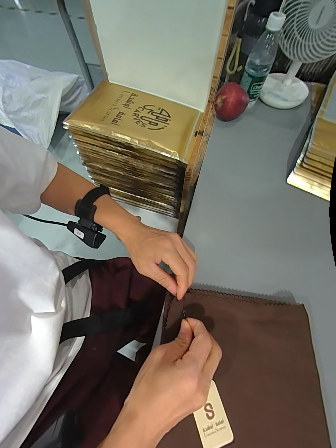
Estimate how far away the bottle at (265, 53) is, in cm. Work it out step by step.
Endpoints: (284, 14), (247, 108)
Physical span: about 24.7 cm
Apparent span = sqrt((284 - 247)^2 + (108 - 14)^2) = 101 px
Focal length: about 190 px
Depth = focal length * physical span / apparent span = 190 * 24.7 / 101 = 46.5 cm
